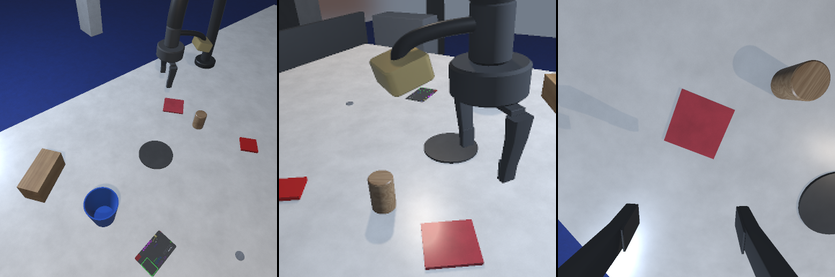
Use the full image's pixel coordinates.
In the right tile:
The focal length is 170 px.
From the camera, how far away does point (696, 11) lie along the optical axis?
198mm

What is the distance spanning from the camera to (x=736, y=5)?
19.4 centimetres

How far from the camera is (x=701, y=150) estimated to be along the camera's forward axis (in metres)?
0.235

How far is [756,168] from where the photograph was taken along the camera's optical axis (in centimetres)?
24.2

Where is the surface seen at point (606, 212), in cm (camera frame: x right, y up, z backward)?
(-13.8, -11.5, -27.5)

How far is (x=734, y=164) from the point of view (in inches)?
9.54

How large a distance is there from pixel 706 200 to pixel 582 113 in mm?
209

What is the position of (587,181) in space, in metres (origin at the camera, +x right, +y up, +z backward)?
(-0.158, -0.062, -0.262)

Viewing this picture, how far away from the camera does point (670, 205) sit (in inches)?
10.44

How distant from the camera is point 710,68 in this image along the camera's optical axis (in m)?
0.212

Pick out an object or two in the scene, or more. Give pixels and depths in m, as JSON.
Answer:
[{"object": "tile", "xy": [698, 124], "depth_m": 0.226}, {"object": "cylinder", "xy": [801, 81], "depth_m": 0.159}]

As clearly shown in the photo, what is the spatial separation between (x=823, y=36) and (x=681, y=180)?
25.3 cm

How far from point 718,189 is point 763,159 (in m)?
0.078

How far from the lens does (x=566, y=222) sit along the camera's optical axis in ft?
0.930

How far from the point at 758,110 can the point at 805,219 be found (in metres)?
0.181
